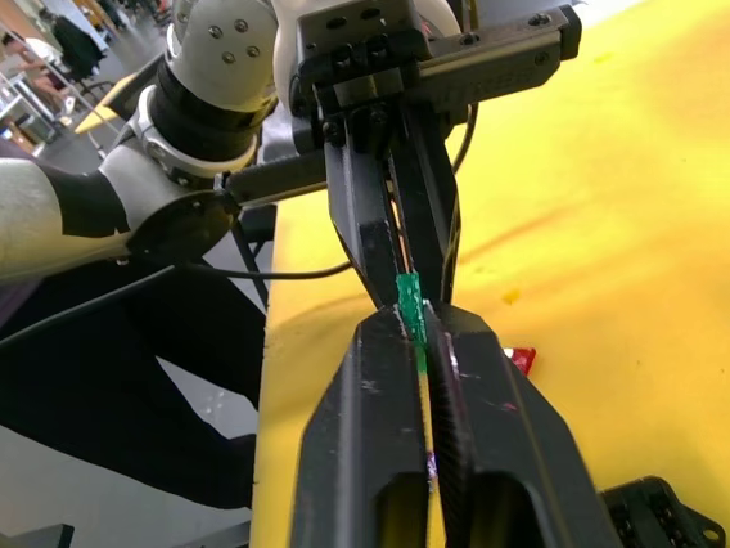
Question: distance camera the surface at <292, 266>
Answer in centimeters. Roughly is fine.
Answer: 44 cm.

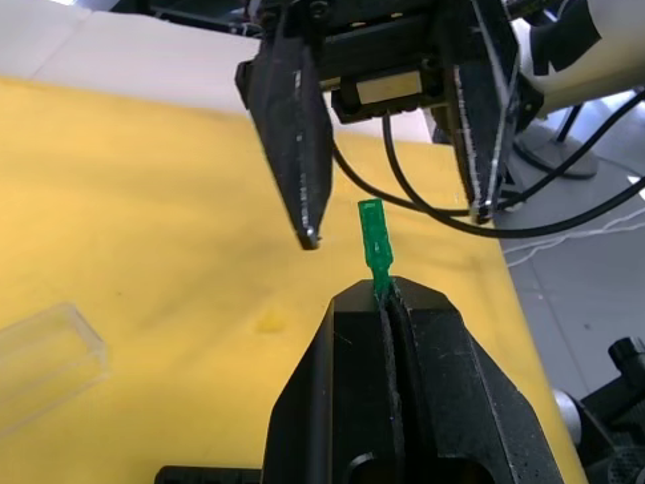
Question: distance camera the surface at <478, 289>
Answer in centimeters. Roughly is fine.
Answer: 35 cm.

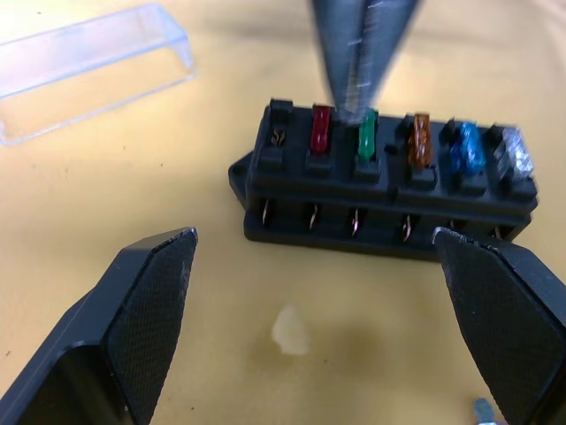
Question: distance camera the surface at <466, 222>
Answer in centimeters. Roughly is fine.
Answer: 11 cm.

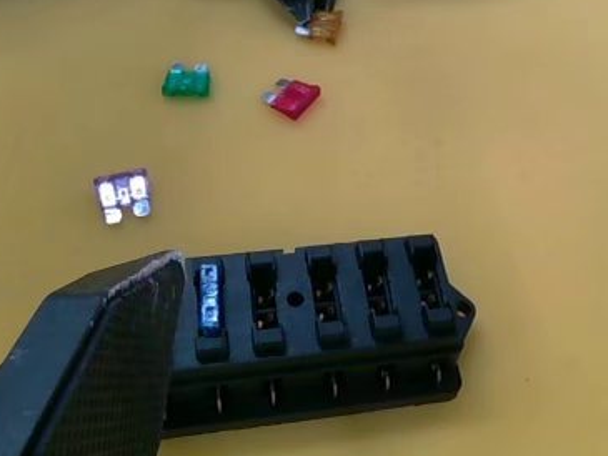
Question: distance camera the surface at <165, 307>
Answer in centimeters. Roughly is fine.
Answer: 10 cm.

